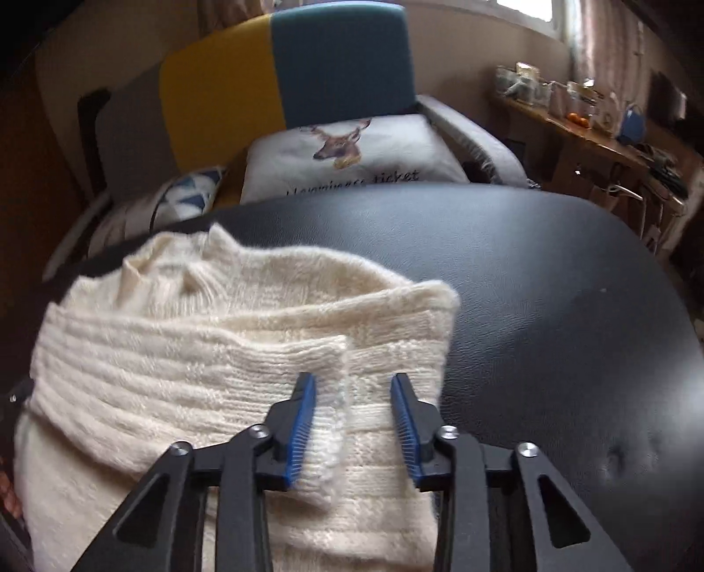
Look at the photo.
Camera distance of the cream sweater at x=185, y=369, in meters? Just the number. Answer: 0.130
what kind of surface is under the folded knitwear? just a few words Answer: a smooth black padded-looking surface
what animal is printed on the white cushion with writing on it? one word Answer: deer
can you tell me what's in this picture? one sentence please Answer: a gripper with blue-lined fingers is over a folded cream knit garment on a black surface, with a colorful chair and cushions behind it and a cluttered counter off to the right.
